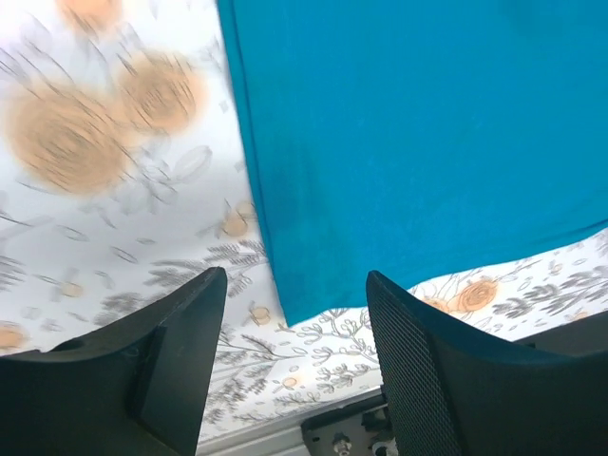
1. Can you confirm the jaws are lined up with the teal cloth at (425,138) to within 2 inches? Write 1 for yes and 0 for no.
0
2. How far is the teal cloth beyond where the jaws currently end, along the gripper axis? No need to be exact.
Around 3 inches forward.
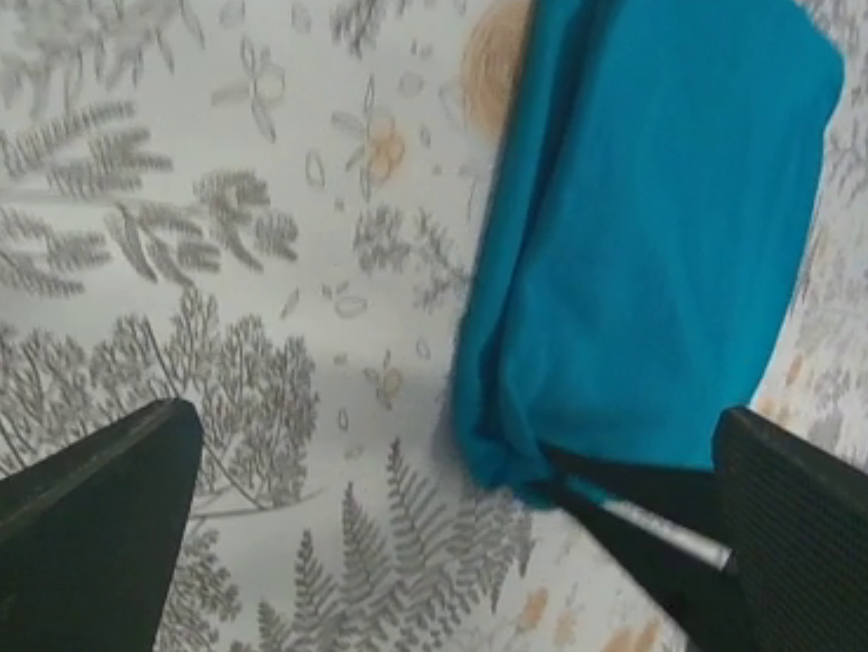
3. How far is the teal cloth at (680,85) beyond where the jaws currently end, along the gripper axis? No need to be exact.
Around 7 inches forward.
